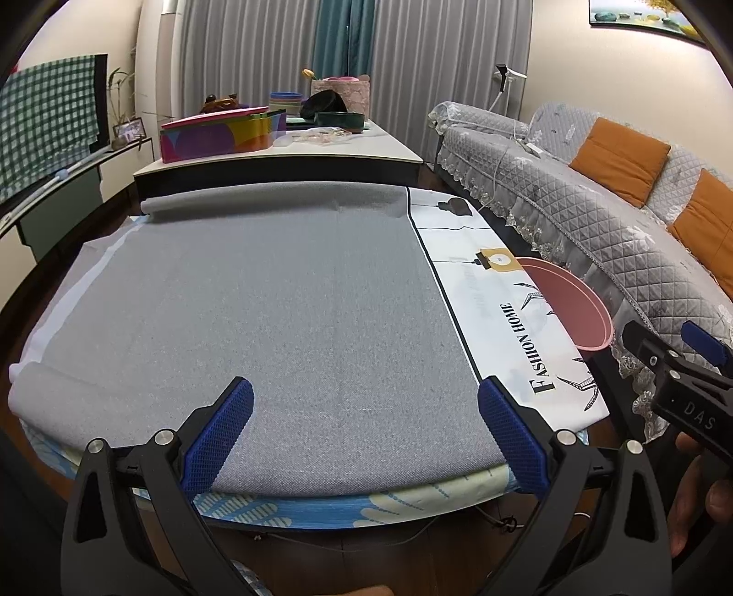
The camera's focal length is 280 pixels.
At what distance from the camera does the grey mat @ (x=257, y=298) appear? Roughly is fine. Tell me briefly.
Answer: 29 cm.
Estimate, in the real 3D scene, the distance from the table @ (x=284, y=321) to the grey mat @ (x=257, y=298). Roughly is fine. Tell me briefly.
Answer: Looks like 5 cm.
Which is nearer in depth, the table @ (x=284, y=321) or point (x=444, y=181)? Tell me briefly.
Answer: The table @ (x=284, y=321), it seems.
